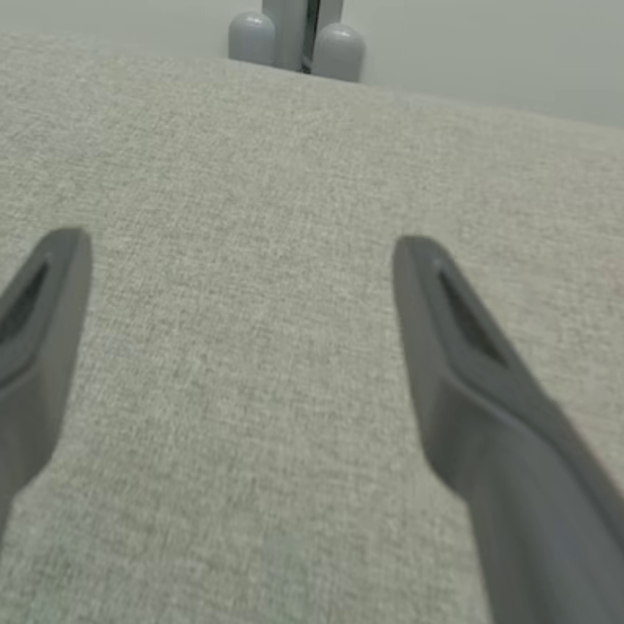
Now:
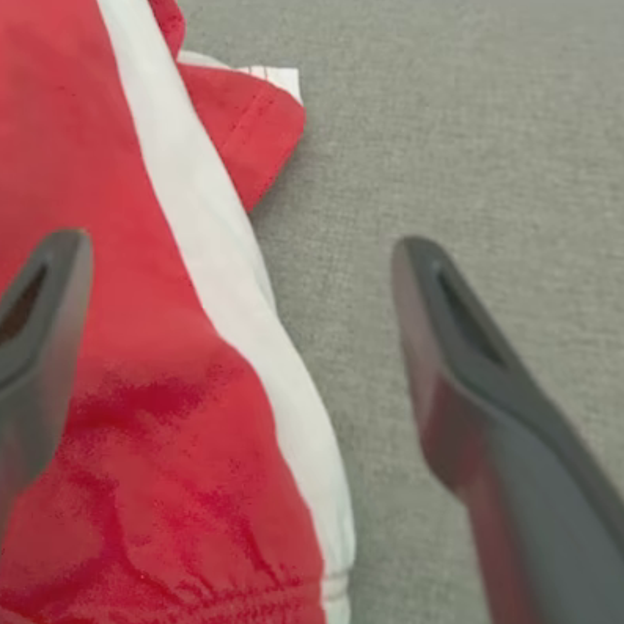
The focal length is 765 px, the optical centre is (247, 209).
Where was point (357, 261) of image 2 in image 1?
[119, 373]
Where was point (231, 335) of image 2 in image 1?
out of view
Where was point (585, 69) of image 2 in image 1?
[401, 176]
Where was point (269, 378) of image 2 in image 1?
out of view
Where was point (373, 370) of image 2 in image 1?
[106, 499]
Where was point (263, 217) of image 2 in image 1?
hidden
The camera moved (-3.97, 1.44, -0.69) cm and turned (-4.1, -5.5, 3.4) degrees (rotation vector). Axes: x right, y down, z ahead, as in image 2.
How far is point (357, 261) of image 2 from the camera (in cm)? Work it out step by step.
In image 1: (119, 373)
Lens distortion: small
Corrected for the turn = (119, 373) rotated by (4.1, 5.5, -3.4) degrees = (203, 320)
Disparity in x = 203 − 357 = -154 px
Pixels from centre = 203 − 247 = -44 px
Depth = (focal length × move right − pixels from centre × move ahead) / disparity = (765 × (-3.97) − (-44) × (-0.69)) / (-154) = (-3037.05 − 30.36) / (-154) = -3067.41 / (-154) = 19.9 cm
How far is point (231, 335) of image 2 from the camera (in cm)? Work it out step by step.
In image 1: out of view, so can't triangulate
Depth ≈ 15.4 cm
